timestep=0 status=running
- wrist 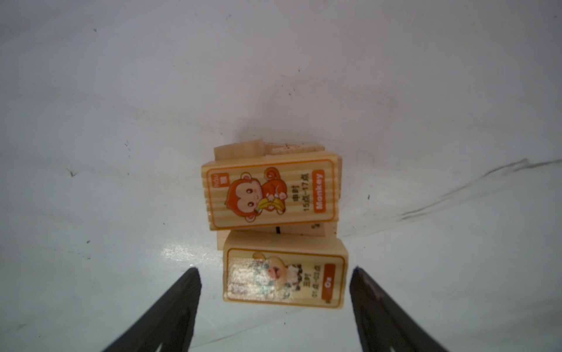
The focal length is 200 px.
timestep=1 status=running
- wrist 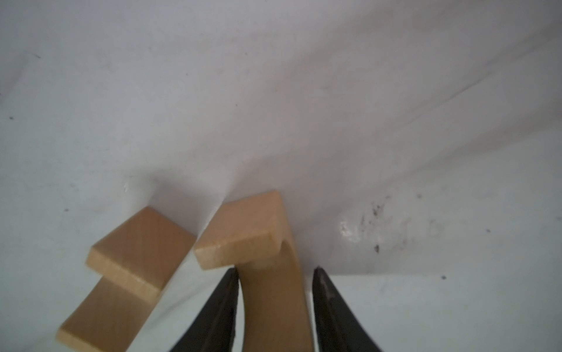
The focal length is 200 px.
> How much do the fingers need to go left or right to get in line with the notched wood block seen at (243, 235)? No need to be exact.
Probably 1 cm left.
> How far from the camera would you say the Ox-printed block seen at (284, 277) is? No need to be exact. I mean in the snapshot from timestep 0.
Depth: 9 cm.
